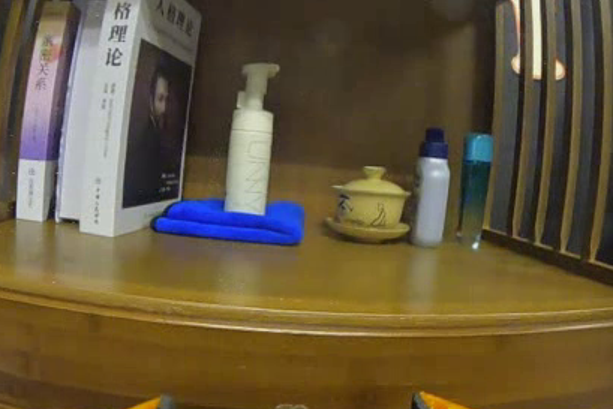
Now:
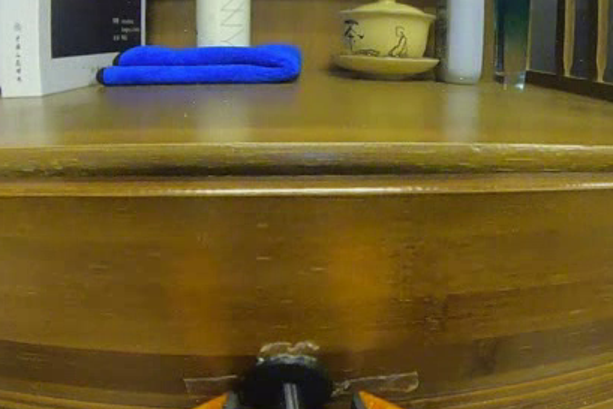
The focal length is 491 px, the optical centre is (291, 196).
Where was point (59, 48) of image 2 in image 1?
[127, 200]
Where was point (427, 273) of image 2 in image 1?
[371, 384]
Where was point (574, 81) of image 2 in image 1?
[518, 242]
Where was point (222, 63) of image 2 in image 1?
[246, 226]
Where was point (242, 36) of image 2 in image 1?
[260, 201]
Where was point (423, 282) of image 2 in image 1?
[368, 389]
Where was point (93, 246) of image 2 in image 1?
[185, 358]
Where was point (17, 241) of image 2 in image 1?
[137, 351]
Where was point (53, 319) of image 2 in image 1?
[148, 397]
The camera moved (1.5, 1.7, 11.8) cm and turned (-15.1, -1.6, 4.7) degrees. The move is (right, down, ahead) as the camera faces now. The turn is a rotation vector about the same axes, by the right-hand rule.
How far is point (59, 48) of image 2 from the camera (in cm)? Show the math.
In image 1: (127, 200)
Lens distortion: too large to triangulate
Estimated depth ~ 27.3 cm
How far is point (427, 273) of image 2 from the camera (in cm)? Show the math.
In image 1: (371, 384)
Lens distortion: too large to triangulate
Estimated depth ~ 14.1 cm
